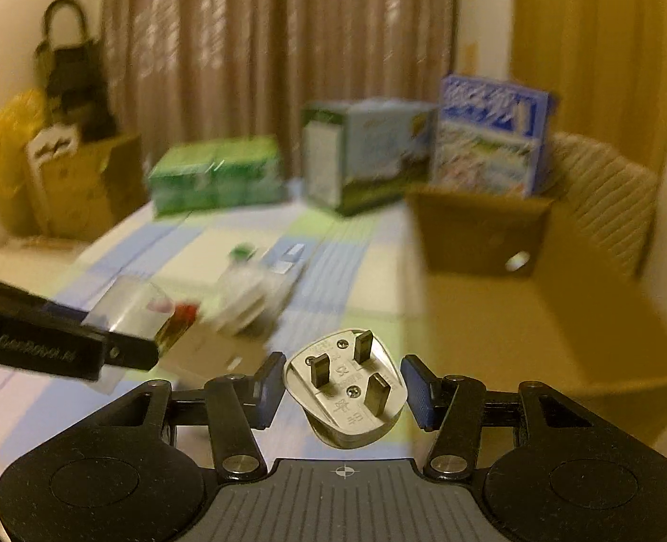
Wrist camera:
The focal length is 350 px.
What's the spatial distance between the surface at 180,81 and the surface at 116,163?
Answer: About 0.685 m.
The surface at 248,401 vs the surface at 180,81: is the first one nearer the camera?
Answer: Yep.
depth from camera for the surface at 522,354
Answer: About 0.353 m.
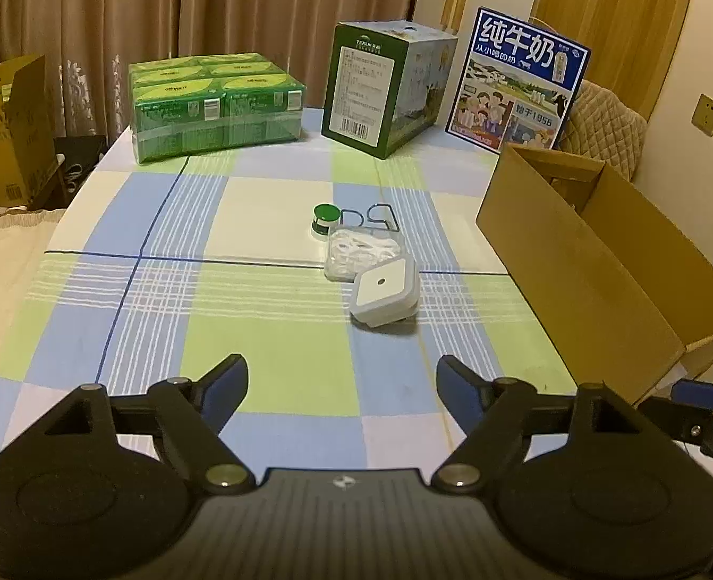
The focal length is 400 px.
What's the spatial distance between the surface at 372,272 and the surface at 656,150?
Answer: About 0.998 m.
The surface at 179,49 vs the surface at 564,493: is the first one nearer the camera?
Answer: Nope.
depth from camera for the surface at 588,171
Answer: About 0.501 m.
